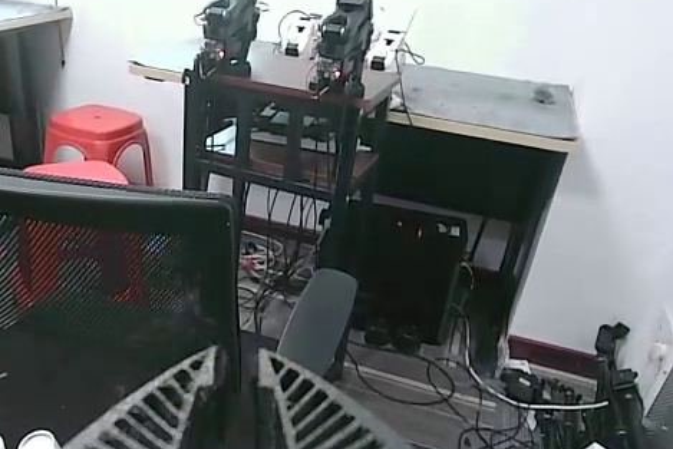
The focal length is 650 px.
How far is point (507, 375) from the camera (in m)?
1.486
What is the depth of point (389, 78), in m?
1.288
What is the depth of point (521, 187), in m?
1.517
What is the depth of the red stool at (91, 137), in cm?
183.6
